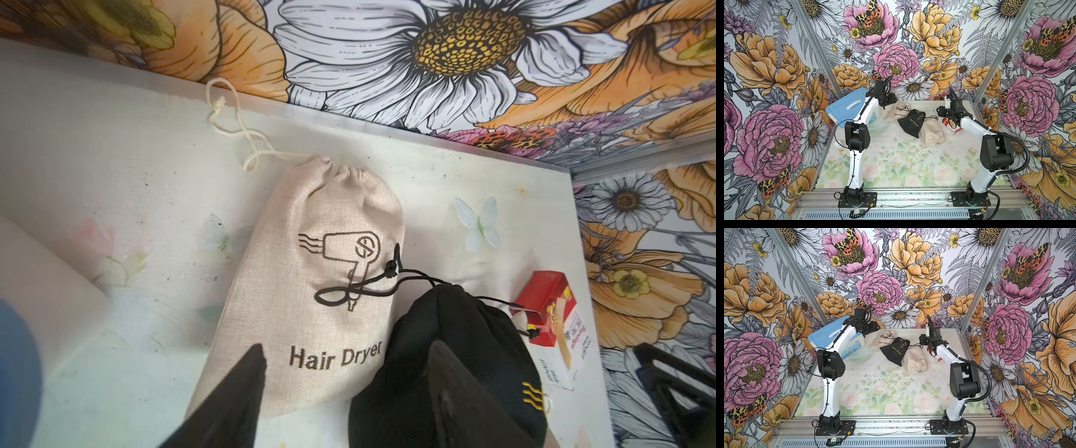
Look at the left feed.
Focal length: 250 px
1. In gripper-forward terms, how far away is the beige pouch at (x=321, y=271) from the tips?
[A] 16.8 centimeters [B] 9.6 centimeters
B
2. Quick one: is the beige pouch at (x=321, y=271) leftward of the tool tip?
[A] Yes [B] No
A
